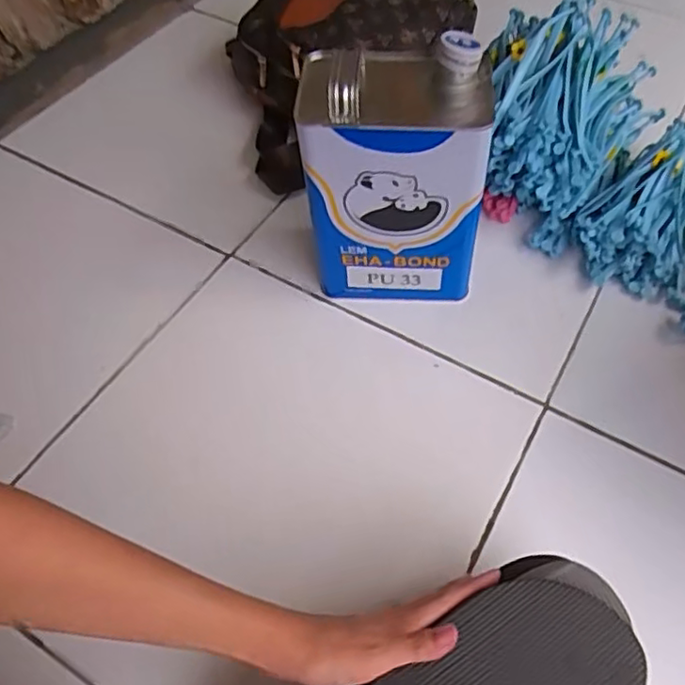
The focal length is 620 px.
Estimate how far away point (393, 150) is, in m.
0.574
